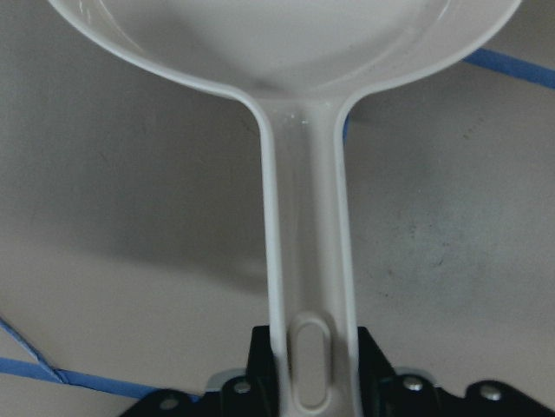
measured depth of pixel <133, 365> ... 9.4 in.
estimated depth of pixel <157, 113> ... 8.5 in.
pixel <383, 400> camera range ... 4.1 in.
pixel <500, 82> depth estimate ... 8.9 in.
depth order pixel <489, 153> vs pixel <288, 349> - farther ... Pixel <489, 153>.
